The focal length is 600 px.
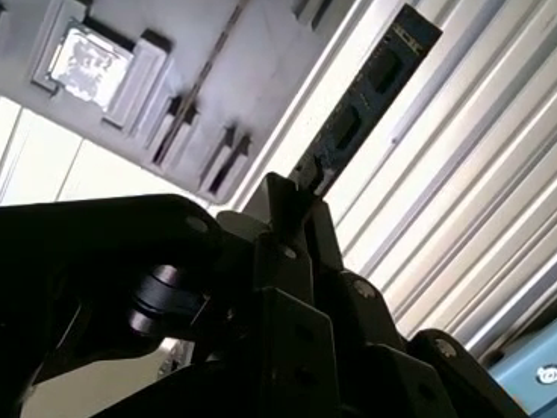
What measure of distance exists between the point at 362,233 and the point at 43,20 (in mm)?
226

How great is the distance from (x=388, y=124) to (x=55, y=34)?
7.57 inches

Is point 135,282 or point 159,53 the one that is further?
point 159,53

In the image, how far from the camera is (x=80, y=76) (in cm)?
32.5

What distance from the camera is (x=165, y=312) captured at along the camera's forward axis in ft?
0.359

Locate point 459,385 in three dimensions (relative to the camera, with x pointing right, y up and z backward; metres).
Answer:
(0.032, -0.032, -0.106)

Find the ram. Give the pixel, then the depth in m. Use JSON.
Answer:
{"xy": [371, 96], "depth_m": 0.140}

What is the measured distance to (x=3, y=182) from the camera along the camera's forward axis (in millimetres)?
374

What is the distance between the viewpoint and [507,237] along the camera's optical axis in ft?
1.287

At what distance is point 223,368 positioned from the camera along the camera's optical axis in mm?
88

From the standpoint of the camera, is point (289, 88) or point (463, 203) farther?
point (463, 203)

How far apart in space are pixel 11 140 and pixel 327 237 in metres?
0.283

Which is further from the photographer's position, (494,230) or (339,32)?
(494,230)

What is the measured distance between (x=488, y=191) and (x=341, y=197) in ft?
0.300

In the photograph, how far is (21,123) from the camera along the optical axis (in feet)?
1.166

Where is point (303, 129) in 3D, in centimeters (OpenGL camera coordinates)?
(1.5, 4.7, -35.8)

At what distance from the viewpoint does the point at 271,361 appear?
8.0 centimetres

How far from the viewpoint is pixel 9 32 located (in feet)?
1.068
